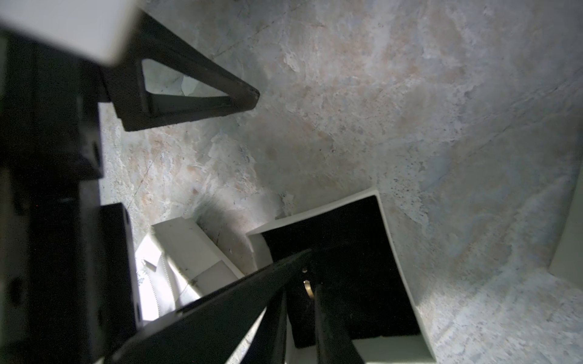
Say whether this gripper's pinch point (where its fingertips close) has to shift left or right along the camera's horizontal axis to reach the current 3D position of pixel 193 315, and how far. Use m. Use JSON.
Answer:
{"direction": "left", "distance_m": 0.029}

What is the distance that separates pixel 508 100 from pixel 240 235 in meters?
0.175

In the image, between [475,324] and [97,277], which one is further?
[475,324]

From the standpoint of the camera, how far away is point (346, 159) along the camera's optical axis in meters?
0.129

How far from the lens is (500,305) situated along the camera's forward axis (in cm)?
10.7

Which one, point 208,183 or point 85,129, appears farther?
point 208,183

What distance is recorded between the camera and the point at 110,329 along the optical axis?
73 mm

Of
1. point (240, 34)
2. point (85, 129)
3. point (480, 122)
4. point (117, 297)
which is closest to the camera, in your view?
point (85, 129)

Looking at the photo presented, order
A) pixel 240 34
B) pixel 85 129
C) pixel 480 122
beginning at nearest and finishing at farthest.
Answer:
pixel 85 129
pixel 480 122
pixel 240 34

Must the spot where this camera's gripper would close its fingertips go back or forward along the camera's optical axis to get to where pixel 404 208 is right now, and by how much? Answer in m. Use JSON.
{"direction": "forward", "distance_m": 0.025}

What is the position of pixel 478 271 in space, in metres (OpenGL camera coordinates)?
(0.098, -0.046, -0.110)

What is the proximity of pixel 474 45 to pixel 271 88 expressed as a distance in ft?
0.384

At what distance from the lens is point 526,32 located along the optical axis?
0.336ft

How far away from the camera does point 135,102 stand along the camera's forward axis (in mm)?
104

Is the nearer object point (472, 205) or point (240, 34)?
point (472, 205)

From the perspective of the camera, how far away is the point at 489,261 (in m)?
0.108

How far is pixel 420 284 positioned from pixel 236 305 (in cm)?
10.7

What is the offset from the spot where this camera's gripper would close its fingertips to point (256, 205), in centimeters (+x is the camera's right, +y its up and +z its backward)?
(-3.0, 3.3, -5.3)

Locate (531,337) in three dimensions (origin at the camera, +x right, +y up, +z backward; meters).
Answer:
(0.120, -0.075, -0.104)

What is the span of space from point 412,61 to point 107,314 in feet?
0.583

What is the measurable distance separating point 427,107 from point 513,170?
5.1 cm

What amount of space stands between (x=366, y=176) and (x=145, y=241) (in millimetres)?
141

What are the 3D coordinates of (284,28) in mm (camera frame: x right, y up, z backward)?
(-8, 96, -139)

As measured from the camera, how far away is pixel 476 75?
0.109 m

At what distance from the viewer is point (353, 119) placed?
0.127m

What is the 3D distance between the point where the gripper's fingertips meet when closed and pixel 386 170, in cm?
8.1

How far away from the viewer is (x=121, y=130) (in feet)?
0.613
